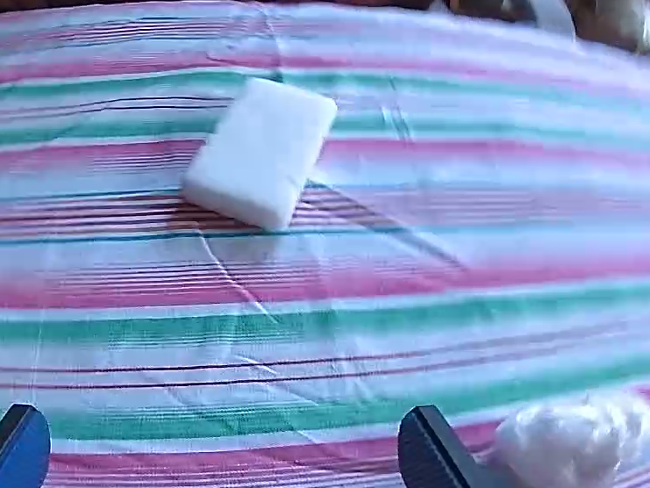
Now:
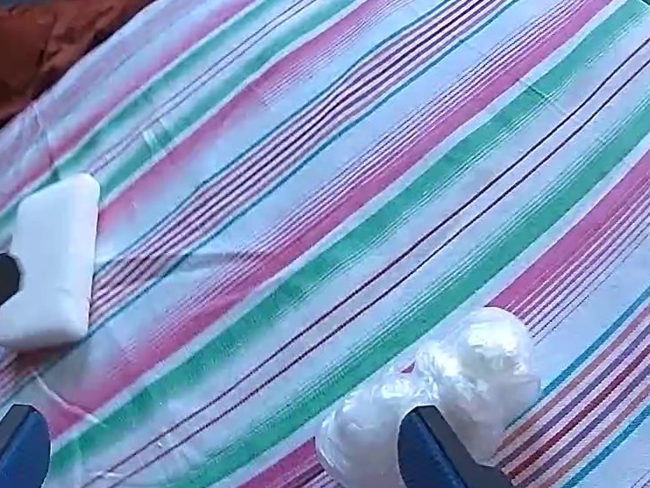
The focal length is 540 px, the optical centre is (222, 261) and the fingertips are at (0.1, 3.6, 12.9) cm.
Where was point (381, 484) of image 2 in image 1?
[546, 477]
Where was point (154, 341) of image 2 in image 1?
[351, 277]
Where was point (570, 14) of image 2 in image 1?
out of view
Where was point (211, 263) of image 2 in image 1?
[421, 248]
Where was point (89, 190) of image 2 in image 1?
[327, 116]
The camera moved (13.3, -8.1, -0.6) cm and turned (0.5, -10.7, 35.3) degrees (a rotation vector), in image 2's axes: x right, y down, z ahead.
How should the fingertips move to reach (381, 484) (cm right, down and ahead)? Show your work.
In image 1: (546, 477)
Lens distortion: too large to triangulate
Depth ~ 14.9 cm
Right of the camera ~ 4.8 cm
Down from the camera ~ 6.8 cm
From the fingertips = (right, down, depth) - fingertips = (4.8, 6.8, 14.9) - (0.1, 3.6, 12.9) = (4.7, 3.2, 2.0) cm
If I closed now, would that point be between the fingertips? no
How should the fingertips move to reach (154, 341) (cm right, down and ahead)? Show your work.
In image 1: (351, 277)
Lens distortion: small
With the camera's turn undone = (351, 277) rotated by (-0.5, 10.7, -35.3) degrees = (443, 169)
Disparity in x = 443 - 154 = 289 px
Pixels from centre = 443 - 222 = 221 px
Depth = (focal length * move right - pixels from centre * move ahead) / disparity = (540 * 13.3 - 221 * (-0.6)) / 289 = (7182 - (-132.6)) / 289 = 7314.6 / 289 = 25.3 cm
Right of the camera = (x - centre x) * depth / focal length = (154 - 222) * 25.3 / 540 = -3.2 cm
Down from the camera = (y - centre y) * depth / focal length = (341 - 261) * 25.3 / 540 = 3.7 cm
From the fingertips = (right, down, depth) - fingertips = (-3.2, 3.7, 25.3) - (0.1, 3.6, 12.9) = (-3.3, 0.1, 12.4) cm
If I closed now, would that point be between the fingertips? no
